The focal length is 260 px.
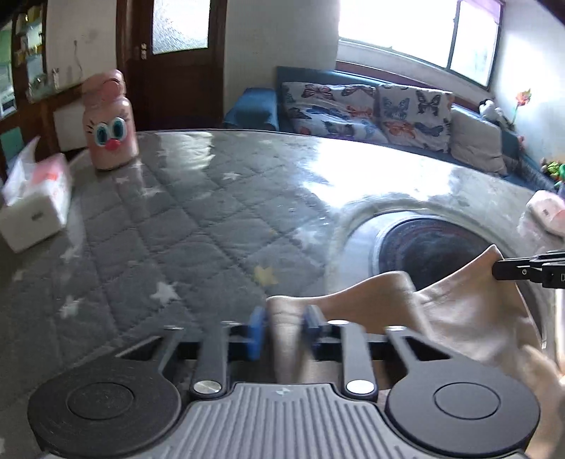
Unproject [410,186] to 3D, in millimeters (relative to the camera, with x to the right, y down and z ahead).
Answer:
(184, -91, 346)

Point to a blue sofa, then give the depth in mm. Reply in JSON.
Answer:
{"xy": [254, 111], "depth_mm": 1024}

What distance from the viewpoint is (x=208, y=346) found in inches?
3.18

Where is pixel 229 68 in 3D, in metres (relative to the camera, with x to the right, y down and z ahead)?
(-0.381, -1.241, 1.471)

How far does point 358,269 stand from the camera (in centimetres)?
21.9

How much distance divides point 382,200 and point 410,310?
19.3cm

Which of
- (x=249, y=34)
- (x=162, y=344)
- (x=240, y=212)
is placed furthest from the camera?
(x=249, y=34)

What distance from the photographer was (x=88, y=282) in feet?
0.575

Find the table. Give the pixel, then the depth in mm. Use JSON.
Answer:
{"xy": [198, 219], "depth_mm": 247}

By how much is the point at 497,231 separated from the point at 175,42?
7.756 ft

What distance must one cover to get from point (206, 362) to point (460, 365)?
3.06 inches

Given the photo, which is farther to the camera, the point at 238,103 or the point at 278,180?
the point at 238,103

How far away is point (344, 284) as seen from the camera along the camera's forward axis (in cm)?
20.5

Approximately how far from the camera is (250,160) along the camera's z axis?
0.351 metres

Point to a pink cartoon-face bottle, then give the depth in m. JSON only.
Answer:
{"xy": [111, 123], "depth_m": 0.277}

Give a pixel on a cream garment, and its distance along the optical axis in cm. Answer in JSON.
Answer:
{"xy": [459, 317], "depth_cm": 17.3}

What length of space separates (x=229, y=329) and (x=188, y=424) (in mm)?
52

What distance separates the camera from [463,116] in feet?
4.826

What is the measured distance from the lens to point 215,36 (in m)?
1.354

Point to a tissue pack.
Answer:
(35, 208)

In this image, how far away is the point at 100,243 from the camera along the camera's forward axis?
0.209 m

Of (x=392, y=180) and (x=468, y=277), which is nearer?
(x=468, y=277)
